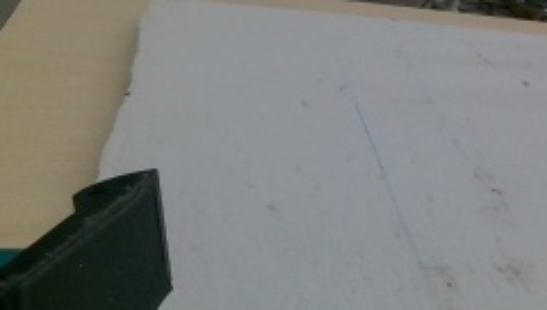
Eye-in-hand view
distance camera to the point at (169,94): 29 centimeters.
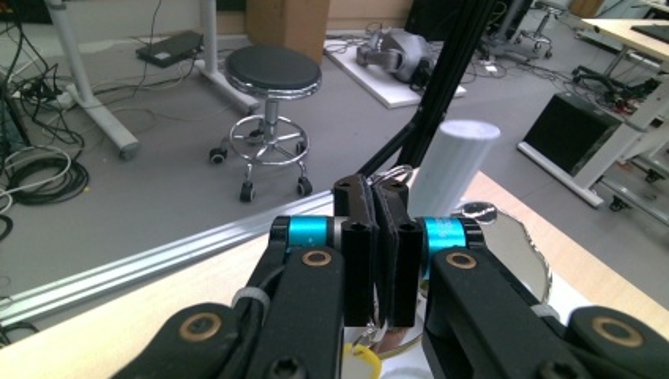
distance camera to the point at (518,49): 310 centimeters.
